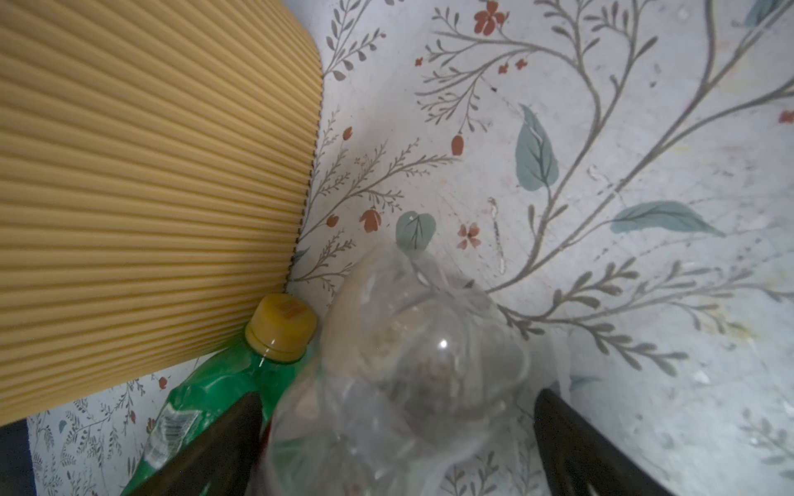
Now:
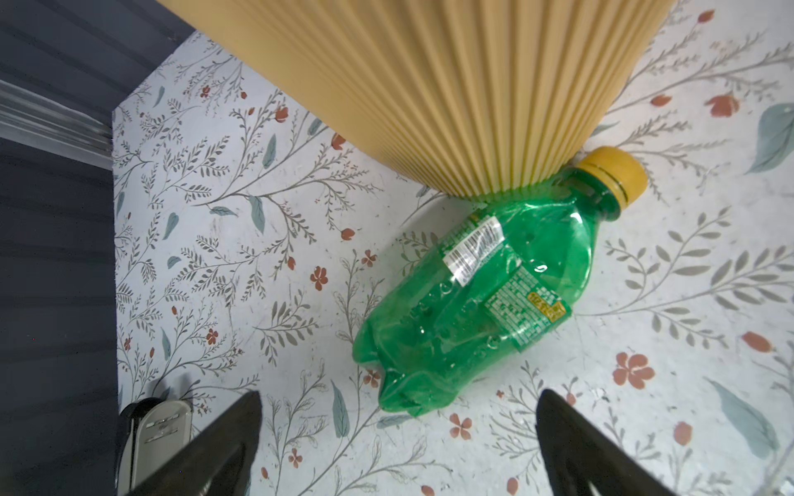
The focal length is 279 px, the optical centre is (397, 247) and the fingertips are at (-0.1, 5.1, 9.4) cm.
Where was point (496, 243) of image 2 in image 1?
[193, 417]
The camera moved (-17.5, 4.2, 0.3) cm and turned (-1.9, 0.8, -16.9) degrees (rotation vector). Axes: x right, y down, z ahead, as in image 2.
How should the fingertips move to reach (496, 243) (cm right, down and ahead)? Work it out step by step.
In image 1: (193, 417)
Lens distortion: small
With the camera's turn undone = (193, 417) rotated by (1.9, -0.8, 16.9) degrees = (151, 340)
Parallax in x = 151 − 496 = -345 px
Pixels from centre = 151 − 397 = -246 px
Depth = (focal length × move right − pixels from centre × move ahead) ÷ parallax = (279 × (-17.5) − (-246) × 0.3) ÷ (-345) = (-4882.5 − (-73.8)) ÷ (-345) = -4808.7 ÷ (-345) = 13.9 cm
Right of the camera = (x − centre x) × depth ÷ focal length = (496 − 397) × 13.9 ÷ 279 = 4.9 cm
Down from the camera = (y − centre y) × depth ÷ focal length = (243 − 247) × 13.9 ÷ 279 = -0.2 cm
From the fingertips = (right, down, depth) − fingertips = (4.9, -0.2, 13.9) − (-0.1, 5.1, 9.4) = (5.0, -5.3, 4.5) cm
Between the fingers? no
